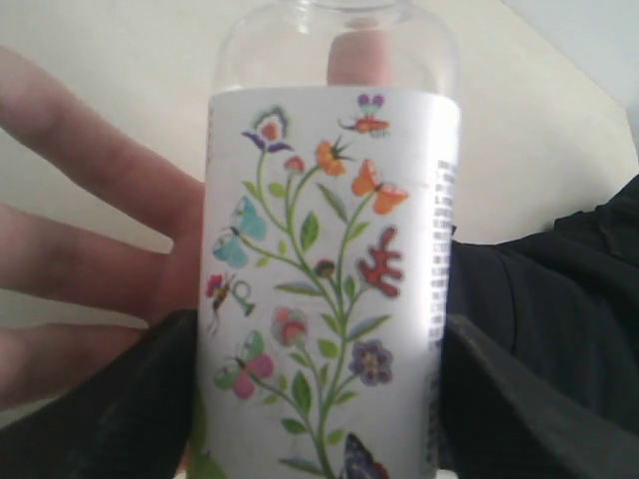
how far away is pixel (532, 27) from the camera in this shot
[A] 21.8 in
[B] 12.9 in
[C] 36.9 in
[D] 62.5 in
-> A
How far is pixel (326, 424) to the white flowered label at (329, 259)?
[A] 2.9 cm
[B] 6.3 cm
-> A
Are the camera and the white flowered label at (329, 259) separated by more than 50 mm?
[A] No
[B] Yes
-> B
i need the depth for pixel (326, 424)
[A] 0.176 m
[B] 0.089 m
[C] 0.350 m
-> B
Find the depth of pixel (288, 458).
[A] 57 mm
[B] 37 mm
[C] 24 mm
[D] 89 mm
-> D
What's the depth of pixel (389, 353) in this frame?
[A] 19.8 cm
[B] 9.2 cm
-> B
